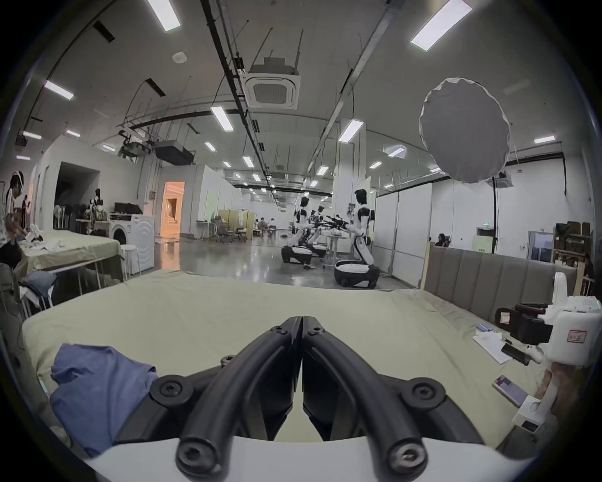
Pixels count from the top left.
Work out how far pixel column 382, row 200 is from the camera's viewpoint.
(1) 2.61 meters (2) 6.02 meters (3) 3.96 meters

3

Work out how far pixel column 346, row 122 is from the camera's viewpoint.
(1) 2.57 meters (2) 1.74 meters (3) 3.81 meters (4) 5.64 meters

4

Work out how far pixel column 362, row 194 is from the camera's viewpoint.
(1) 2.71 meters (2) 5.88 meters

1

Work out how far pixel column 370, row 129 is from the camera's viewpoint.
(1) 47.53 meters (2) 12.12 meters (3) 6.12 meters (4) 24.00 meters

3

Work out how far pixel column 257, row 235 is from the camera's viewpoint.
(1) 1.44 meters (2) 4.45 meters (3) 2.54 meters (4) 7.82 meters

4

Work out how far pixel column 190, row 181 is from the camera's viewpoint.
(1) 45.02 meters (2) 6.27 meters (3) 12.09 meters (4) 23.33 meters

2

